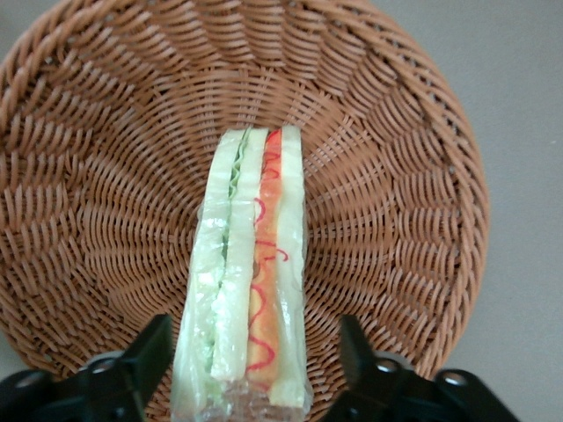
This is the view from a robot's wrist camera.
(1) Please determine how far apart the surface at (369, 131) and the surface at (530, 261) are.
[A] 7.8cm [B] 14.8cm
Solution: [B] 14.8cm
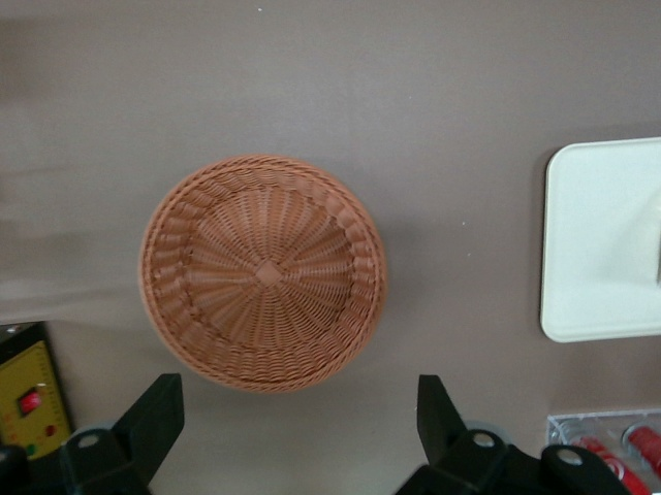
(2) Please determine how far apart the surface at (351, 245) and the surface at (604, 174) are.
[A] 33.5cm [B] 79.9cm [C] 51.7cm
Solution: [A] 33.5cm
